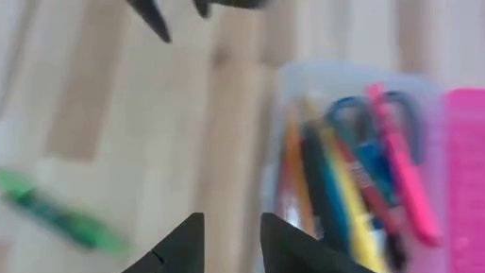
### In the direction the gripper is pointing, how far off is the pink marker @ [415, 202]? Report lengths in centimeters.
Roughly 10.7 centimeters.

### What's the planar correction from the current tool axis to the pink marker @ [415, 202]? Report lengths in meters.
Shift 0.145 meters right and 0.043 meters down.

